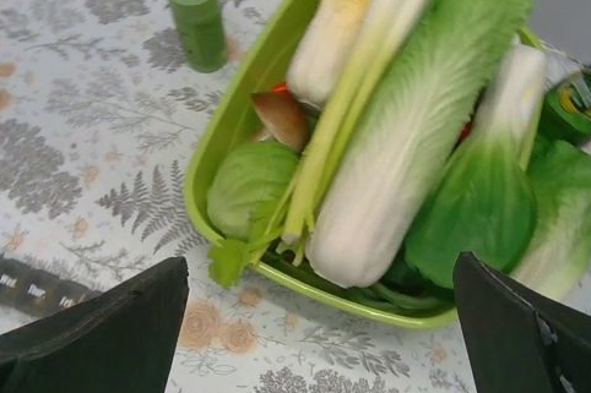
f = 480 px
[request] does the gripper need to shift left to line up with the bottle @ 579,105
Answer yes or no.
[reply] no
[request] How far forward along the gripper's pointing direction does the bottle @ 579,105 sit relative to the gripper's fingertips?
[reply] Approximately 26.8 centimetres.
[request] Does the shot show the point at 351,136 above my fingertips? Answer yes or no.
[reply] Yes.
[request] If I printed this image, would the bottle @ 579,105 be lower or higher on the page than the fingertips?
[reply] Higher.
